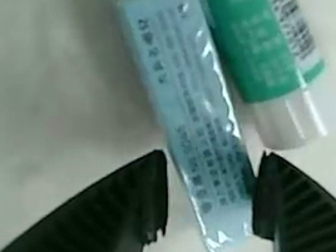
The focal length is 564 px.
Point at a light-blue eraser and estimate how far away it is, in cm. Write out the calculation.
Pixel: (192, 107)
Edge pixels: (161, 126), (231, 103)
Apparent size = √((231 − 161)² + (126 − 103)²) = 74 px
Actual size ≈ 1.7 cm
Distance = focal length × actual size / apparent size = 564 × 1.7 / 74 = 13.0 cm
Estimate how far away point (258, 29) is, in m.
0.129
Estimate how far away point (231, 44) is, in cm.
13.3
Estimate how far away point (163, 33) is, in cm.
12.4
